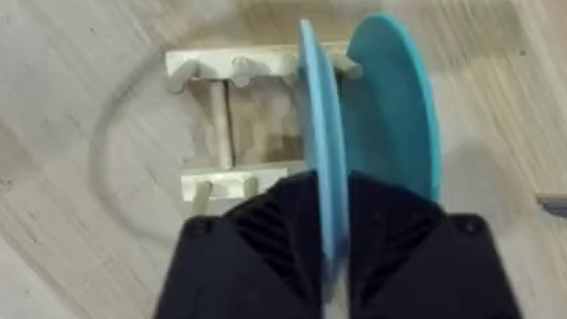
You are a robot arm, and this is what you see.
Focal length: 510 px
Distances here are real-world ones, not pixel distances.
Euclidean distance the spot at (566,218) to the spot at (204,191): 23.4 cm
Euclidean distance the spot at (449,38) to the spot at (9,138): 25.2 cm
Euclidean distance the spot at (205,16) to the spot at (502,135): 18.9 cm
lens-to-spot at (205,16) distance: 27.9 cm
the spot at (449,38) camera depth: 28.6 cm
